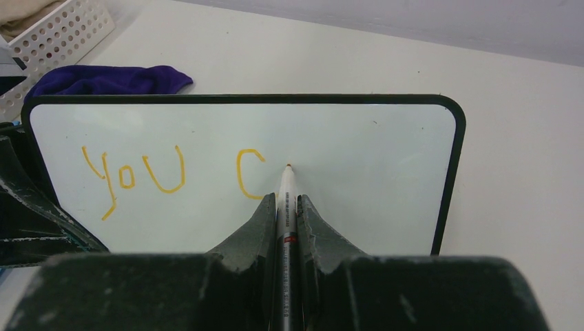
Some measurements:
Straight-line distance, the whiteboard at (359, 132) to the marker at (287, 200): 0.078 m.
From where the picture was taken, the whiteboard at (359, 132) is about 0.186 m away.
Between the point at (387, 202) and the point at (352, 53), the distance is 0.369 m.
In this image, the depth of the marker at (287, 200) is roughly 0.134 m.
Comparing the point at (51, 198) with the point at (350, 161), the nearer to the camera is the point at (350, 161).
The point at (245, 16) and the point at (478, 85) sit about 0.418 m from each other.
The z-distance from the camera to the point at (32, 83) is 0.445 m.
